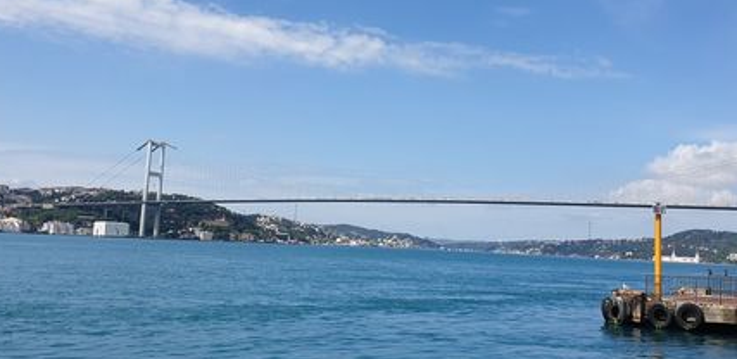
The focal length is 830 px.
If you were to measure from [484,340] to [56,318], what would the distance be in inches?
564

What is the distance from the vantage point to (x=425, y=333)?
2840cm

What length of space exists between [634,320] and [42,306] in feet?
74.0

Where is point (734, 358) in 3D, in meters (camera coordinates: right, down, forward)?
(10.57, 5.16, 23.88)

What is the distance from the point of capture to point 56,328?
25.5m

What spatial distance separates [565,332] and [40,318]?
18.5m

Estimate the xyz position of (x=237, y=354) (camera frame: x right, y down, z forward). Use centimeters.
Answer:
(-341, 456, 2181)

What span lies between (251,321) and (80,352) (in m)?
9.46

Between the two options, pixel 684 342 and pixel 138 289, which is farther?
pixel 138 289

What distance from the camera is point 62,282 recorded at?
4638cm

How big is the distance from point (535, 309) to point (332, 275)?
32.0m

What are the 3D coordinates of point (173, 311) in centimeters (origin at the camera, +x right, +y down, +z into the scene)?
(-757, 513, 3251)

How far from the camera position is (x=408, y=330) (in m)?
29.3

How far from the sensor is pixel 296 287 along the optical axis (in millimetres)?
51314

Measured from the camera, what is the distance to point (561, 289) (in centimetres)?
6436

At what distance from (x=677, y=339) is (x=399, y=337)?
950cm

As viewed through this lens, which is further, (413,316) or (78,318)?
(413,316)

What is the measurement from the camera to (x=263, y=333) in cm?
2646

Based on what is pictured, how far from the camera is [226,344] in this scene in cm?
2370

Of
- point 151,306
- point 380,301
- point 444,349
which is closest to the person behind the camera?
point 444,349

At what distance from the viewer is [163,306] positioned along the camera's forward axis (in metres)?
34.5

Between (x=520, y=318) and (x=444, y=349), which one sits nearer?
(x=444, y=349)

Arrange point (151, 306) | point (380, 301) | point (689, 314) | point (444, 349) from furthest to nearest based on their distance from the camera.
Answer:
point (380, 301), point (151, 306), point (689, 314), point (444, 349)
